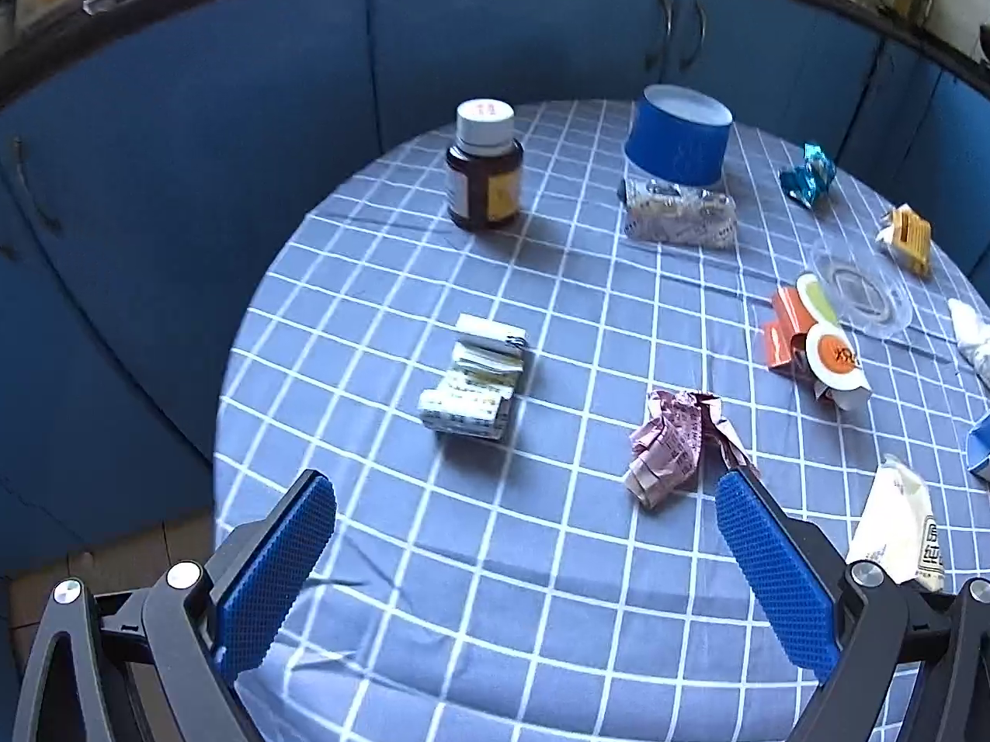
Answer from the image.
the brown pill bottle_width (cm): 4.1
